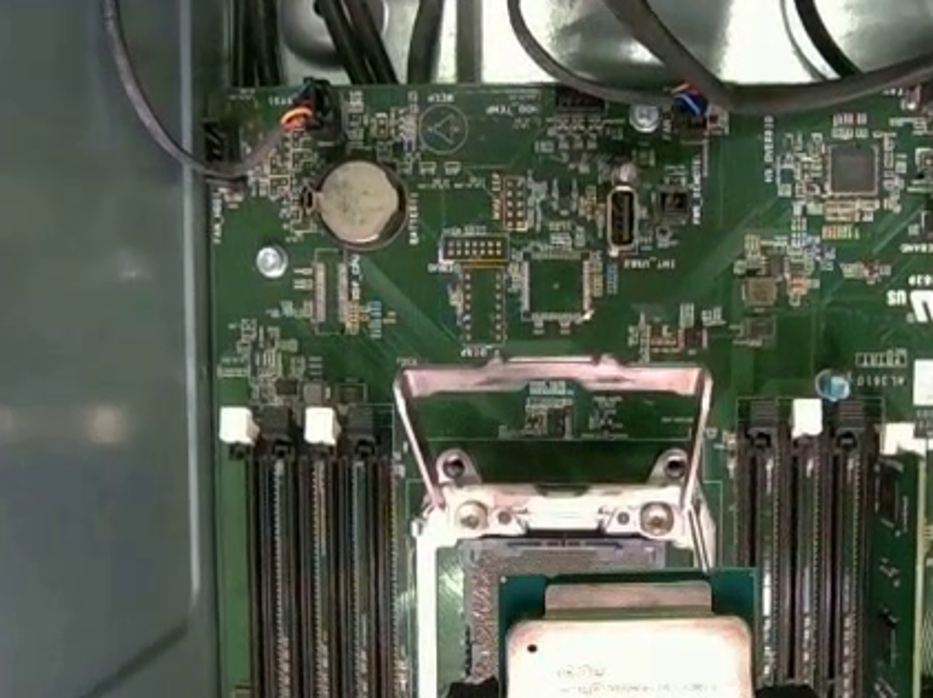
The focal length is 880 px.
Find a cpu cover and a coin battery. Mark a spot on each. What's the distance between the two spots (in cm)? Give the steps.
Cpu cover: pixel (552, 375), depth ≈ 22.1 cm
Coin battery: pixel (362, 200), depth ≈ 21.6 cm
Offset in the image plane ≈ 6.4 cm
Depth offset = 22.1 − 21.6 = 0.5 cm
Straight-line distance = √(offset in the image plane² + depth offset²) = √(6.4² + 0.5²) = 6.4 cm
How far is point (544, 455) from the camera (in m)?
0.223
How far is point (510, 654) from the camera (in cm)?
14.4
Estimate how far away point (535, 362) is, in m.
0.221
